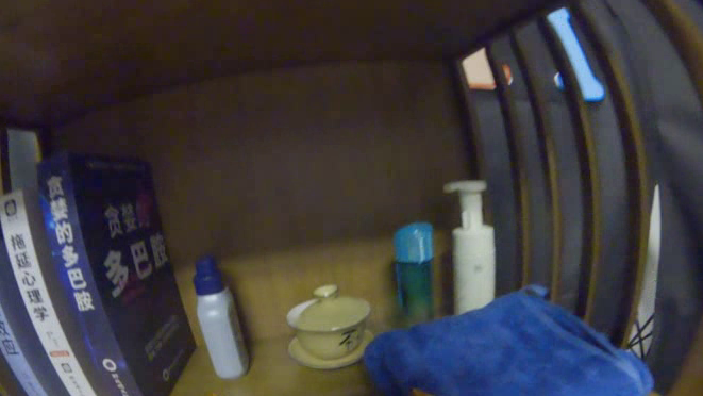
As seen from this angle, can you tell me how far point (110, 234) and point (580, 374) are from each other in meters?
0.386

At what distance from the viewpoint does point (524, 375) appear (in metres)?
0.174

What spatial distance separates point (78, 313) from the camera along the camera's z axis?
20.5 cm

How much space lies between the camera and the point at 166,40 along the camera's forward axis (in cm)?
25.5

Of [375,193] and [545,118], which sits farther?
[375,193]

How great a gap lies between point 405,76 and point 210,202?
292 mm

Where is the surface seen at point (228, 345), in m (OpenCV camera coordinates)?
(-0.118, 0.159, 0.289)

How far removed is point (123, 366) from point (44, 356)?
9.7cm

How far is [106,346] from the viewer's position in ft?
0.685

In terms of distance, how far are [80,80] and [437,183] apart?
0.419 metres

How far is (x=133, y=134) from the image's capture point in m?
0.357

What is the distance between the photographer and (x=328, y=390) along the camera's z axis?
0.843ft

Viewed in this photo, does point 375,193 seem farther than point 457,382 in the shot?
Yes

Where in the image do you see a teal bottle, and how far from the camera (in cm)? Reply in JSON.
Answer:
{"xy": [414, 271], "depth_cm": 32.0}

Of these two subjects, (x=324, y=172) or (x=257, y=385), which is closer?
(x=257, y=385)

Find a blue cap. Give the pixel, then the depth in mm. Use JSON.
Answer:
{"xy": [208, 277], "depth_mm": 294}

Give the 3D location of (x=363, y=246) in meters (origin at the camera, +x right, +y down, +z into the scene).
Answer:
(0.014, 0.063, 0.399)

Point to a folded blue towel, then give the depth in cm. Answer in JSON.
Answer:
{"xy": [514, 367], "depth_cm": 18.3}

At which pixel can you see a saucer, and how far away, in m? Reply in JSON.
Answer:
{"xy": [318, 363], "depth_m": 0.289}

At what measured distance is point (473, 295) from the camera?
0.327m

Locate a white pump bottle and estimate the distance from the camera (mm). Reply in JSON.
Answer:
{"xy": [472, 250], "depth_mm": 332}

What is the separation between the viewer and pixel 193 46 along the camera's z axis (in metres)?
0.282
